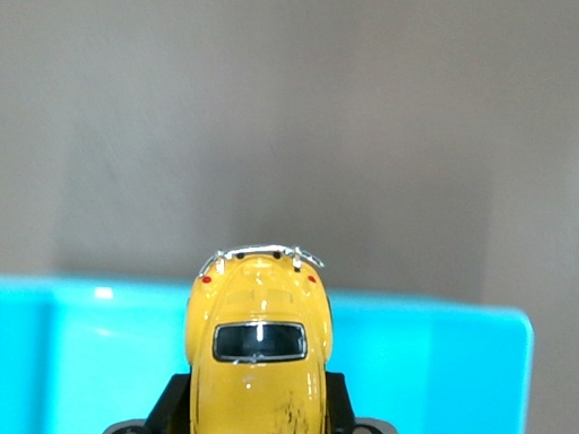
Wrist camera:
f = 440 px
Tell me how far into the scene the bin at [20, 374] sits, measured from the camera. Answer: around 26.6 cm
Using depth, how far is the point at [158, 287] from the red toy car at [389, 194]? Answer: not in frame
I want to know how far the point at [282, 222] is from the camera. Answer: around 33.6 cm
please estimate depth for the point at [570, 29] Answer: around 39.1 cm
